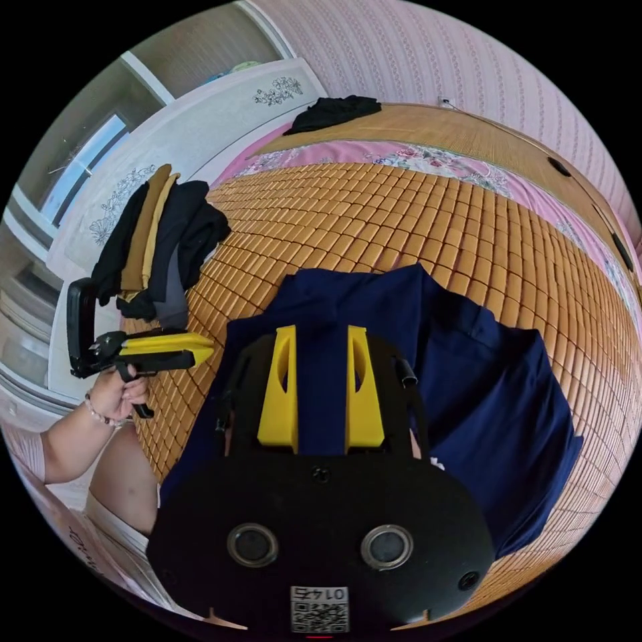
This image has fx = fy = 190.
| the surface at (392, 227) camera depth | 26.3cm |
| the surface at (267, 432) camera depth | 6.0cm |
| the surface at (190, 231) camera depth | 32.1cm |
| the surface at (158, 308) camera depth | 34.5cm |
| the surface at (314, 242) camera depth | 29.7cm |
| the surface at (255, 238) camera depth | 35.5cm |
